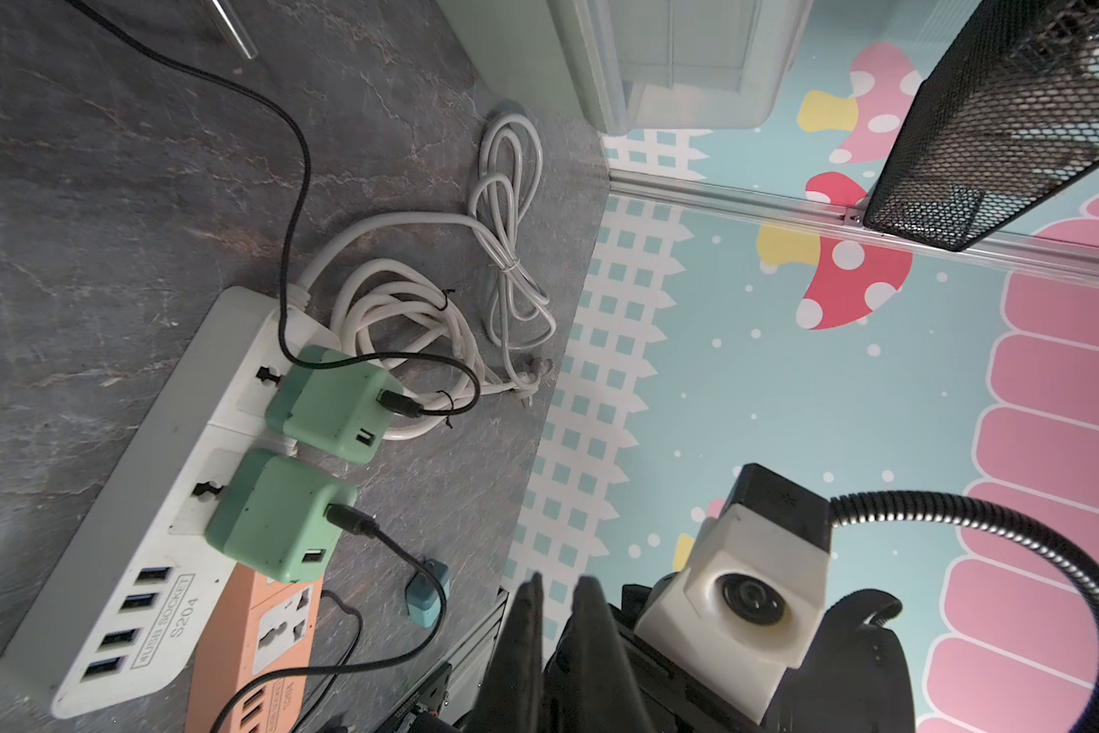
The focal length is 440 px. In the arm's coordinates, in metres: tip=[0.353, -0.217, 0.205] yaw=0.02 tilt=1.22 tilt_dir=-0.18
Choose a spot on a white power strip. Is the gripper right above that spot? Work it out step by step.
White power strip: at (141, 558)
Going straight down, the gripper lands at: (23, 396)
Gap right in the image ≈ -0.012 m (measured in the arm's xy plane; from this camera angle, the point appears right of the landing spot)
Gap up in the image ≈ -0.057 m
Image right, in the arm's axes = (cos(yaw), sin(yaw)) = (cos(0.02), sin(0.02)) = (1.000, 0.020)
Image up, in the arm's axes = (-sin(yaw), cos(yaw)) = (-0.020, 1.000)
Move = gap right · image right + gap up · image up = -0.012 · (1.000, 0.020) + (-0.057) · (-0.020, 1.000) = (-0.011, -0.057) m
Goal = tip + move = (0.353, -0.217) + (-0.011, -0.057) = (0.342, -0.274) m
Length of the move = √((-0.011)² + (-0.057)²) = 0.058 m
Lined up (within 0.02 m)? 0.058 ≥ 0.02, so no
